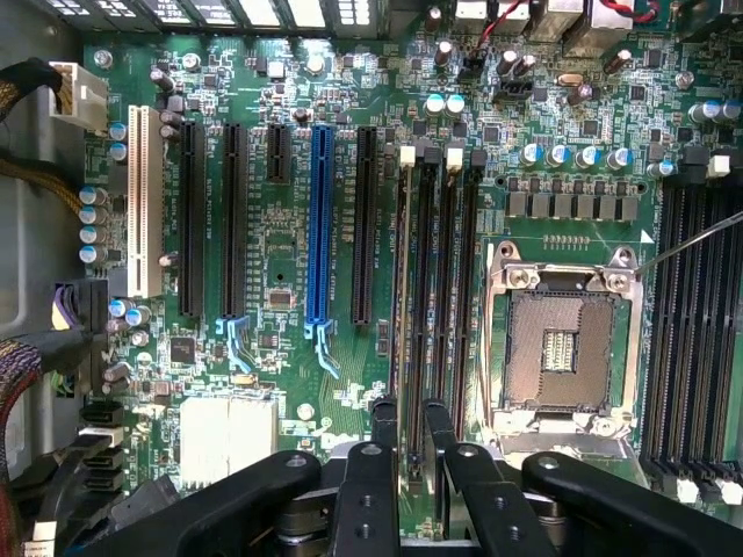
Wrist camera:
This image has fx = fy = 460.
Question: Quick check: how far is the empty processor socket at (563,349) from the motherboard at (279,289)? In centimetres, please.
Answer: 13.9 centimetres

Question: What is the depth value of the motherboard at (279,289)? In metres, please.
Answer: 0.219 metres

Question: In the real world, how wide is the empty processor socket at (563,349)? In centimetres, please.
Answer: 4.8 centimetres

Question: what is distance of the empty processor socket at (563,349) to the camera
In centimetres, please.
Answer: 21.8 centimetres

